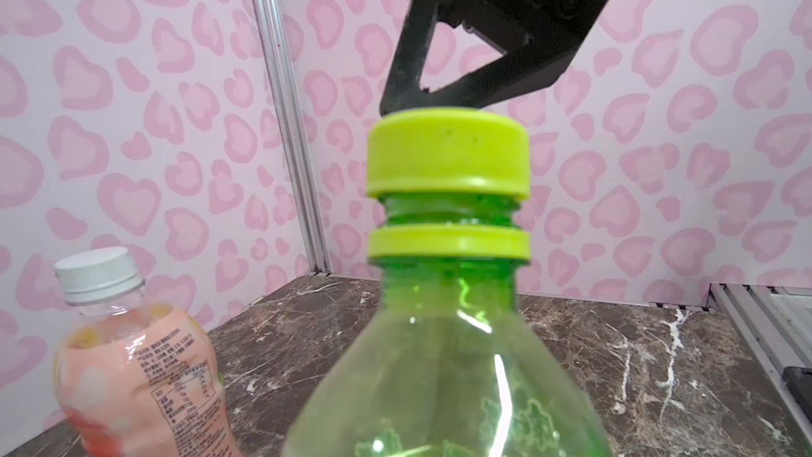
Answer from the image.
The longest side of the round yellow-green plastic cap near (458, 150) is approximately 0.028 m.
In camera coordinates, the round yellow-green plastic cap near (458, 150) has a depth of 0.060 m.
